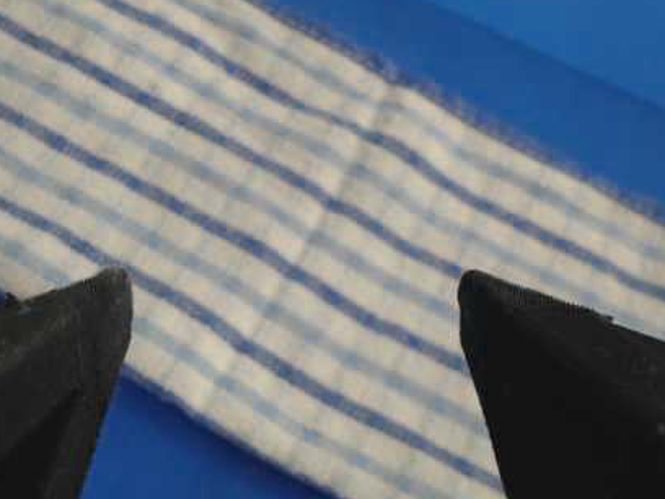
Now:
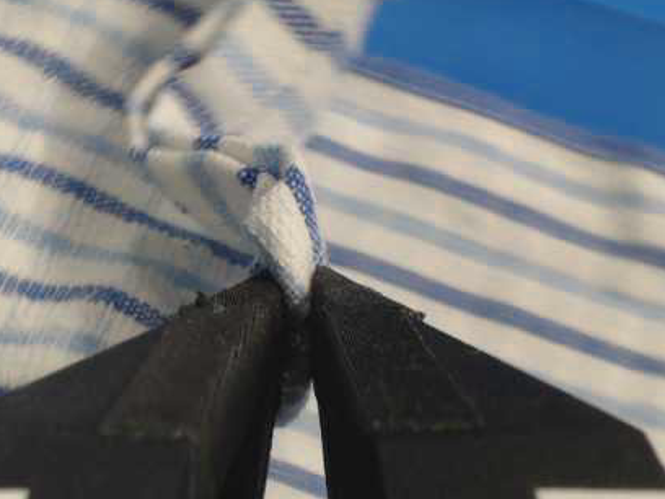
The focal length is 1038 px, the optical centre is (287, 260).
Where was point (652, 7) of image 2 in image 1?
out of view
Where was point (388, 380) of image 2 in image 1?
on the gripper
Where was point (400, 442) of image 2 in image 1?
on the gripper
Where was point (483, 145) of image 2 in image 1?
out of view
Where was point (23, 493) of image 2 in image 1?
on the gripper
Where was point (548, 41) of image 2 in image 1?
out of view
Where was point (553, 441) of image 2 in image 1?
on the gripper
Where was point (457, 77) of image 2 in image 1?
out of view
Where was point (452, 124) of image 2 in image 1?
out of view
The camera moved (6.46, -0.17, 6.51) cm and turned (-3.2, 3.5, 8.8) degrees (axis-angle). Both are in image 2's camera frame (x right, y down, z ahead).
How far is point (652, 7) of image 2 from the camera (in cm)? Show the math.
In image 1: out of view, so can't triangulate
Depth by eye: about 30.1 cm
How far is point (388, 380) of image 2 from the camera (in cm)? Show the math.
In image 1: it moves with the camera, so can't triangulate
Depth by eye: about 10.6 cm
